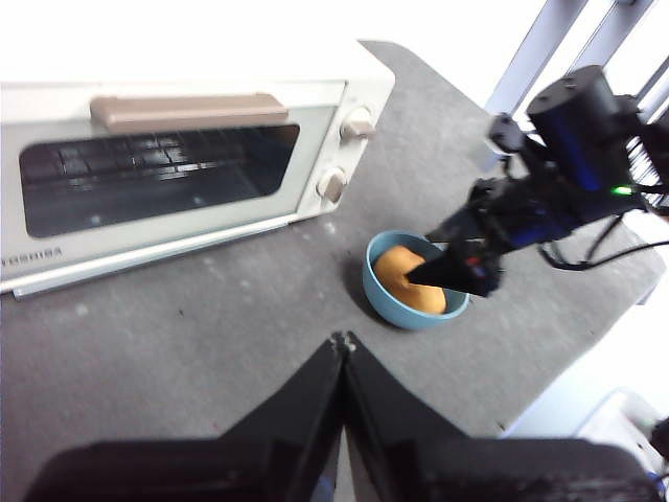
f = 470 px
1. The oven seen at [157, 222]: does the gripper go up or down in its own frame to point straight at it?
In the tool frame, pointing straight at the oven seen at [157, 222] requires the gripper to move down.
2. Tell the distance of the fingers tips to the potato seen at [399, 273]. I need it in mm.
The fingertips are 385 mm from the potato seen at [399, 273].
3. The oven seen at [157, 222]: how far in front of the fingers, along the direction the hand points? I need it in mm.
I'd say 294 mm.
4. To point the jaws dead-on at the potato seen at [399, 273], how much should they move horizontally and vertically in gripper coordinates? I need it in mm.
Aligning the claw with the potato seen at [399, 273] in the gripper's frame takes 60 mm to the right and 127 mm down.
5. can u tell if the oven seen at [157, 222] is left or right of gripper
Confirmed: left.
